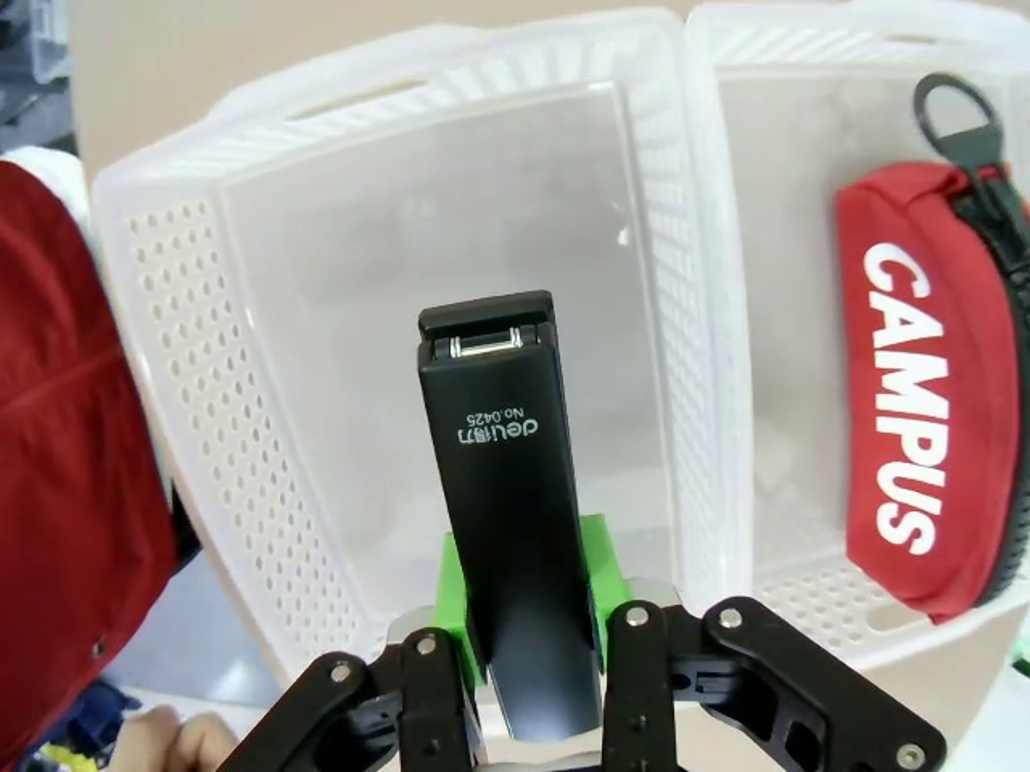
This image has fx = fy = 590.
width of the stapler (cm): 2.5
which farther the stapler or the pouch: pouch
